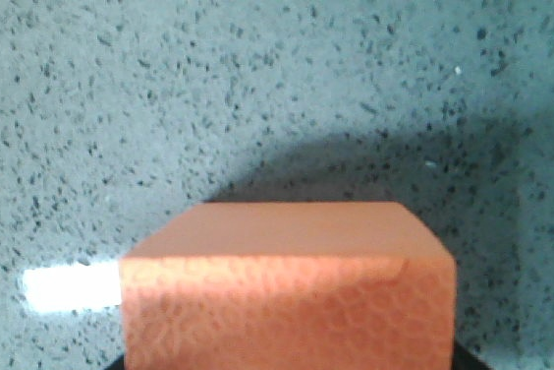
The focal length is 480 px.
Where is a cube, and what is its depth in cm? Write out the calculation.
Position in the image: (287, 335)
Endpoints: (124, 337), (453, 337)
Size in the image = 453 - 124 = 329 px
Real size ≈ 5.8 cm
Depth = focal length · real size / size in the image = 480 · 5.8 / 329 = 8.5 cm
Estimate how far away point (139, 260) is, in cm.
8.5
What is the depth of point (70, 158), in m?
0.149
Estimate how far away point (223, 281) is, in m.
0.085
